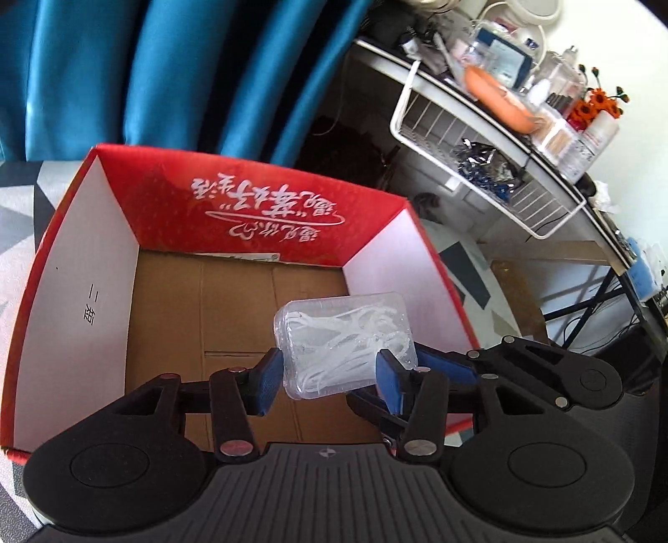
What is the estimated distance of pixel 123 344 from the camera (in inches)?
8.10

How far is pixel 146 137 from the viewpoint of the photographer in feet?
1.071

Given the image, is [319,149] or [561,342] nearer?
[319,149]

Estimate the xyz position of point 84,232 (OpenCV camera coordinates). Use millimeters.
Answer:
(-172, -35, 168)

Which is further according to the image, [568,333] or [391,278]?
[568,333]

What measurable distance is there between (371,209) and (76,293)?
0.273m

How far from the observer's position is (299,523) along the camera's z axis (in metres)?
0.040

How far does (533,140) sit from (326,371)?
1.733 ft

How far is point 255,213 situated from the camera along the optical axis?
0.280m

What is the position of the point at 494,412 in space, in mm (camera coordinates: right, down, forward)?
(45, 35, 70)

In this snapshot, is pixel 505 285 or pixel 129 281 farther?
pixel 505 285

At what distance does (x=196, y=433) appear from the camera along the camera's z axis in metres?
0.206

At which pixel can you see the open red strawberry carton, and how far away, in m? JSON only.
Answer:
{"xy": [267, 209], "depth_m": 0.279}

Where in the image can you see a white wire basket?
(484, 167)

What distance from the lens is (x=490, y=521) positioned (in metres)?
0.036

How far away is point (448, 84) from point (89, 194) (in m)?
0.443

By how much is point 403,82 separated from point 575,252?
1.762 feet

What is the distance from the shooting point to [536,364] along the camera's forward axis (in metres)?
0.147

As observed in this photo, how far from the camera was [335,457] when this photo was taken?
5.7cm
